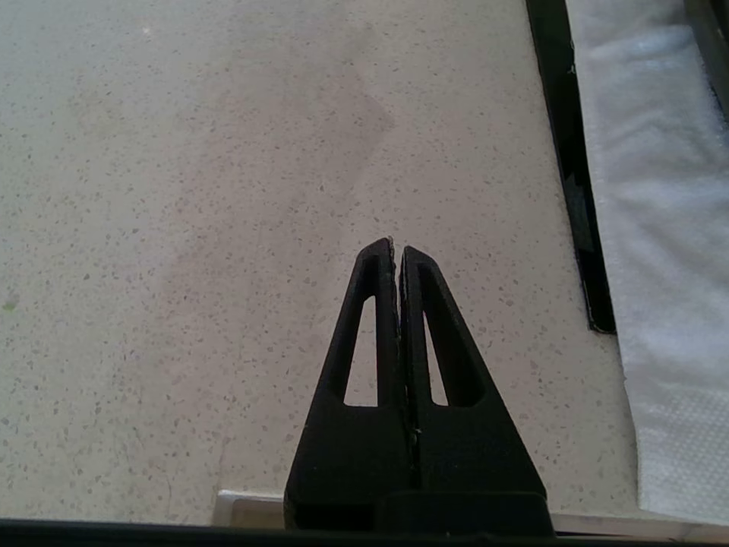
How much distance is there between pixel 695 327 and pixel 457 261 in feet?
0.455

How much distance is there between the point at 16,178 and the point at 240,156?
6.24 inches

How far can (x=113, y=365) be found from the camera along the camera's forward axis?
27.1cm

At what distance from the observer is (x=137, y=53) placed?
0.398m

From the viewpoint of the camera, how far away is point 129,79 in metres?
0.384

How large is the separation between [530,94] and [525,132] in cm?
4.0

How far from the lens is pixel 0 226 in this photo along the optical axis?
31.5 centimetres

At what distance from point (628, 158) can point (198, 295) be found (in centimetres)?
29.6

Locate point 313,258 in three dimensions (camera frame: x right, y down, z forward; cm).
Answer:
(-3.2, -0.9, 30.5)

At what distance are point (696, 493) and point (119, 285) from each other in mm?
336

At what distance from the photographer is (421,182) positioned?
335mm

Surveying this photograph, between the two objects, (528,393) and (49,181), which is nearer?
(528,393)

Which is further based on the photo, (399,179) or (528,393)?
(399,179)

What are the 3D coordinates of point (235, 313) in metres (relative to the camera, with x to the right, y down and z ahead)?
(-0.076, 0.023, 0.286)

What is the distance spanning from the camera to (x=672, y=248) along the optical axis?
0.311 m

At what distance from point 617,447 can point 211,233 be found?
0.859ft

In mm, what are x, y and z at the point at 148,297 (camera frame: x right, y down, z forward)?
(-130, 14, 291)

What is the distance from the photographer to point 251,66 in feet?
1.284

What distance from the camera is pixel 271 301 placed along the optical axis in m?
0.290

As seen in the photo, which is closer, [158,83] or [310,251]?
[310,251]

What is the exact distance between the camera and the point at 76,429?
25.5cm
